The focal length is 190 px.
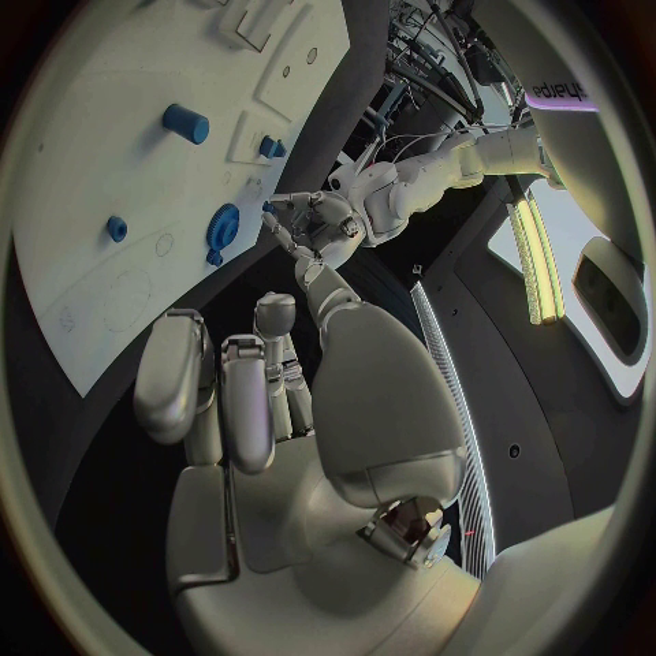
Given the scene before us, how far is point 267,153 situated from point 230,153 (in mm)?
58

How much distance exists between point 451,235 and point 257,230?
3.431m

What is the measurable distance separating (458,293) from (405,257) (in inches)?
40.49

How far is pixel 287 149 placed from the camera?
0.909ft

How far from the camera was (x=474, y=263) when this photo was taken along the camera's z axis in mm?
2039

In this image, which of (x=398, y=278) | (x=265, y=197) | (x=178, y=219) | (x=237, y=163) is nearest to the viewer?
(x=178, y=219)

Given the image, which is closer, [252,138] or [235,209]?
[252,138]

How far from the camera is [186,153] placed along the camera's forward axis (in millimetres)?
114

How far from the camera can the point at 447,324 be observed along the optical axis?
208.4cm

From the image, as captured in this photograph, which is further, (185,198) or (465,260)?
(465,260)

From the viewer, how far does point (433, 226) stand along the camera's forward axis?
2533 mm

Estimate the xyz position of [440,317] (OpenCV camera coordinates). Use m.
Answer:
(1.626, -0.101, 2.232)

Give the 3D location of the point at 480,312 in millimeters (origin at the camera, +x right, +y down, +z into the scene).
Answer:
(1880, -139, 1717)

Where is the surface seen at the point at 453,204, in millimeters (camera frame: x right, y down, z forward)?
(2198, -1656, 2381)

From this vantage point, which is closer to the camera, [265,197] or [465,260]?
[265,197]

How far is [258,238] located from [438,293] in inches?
110.14

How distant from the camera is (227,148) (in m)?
0.157

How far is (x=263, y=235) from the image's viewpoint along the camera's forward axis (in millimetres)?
459

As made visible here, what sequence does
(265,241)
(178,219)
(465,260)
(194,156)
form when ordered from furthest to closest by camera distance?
1. (465,260)
2. (265,241)
3. (178,219)
4. (194,156)

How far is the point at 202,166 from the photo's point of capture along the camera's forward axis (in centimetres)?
14.3

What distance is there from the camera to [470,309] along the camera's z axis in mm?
1854

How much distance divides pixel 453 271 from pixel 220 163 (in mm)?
3097

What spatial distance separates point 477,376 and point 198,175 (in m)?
2.224
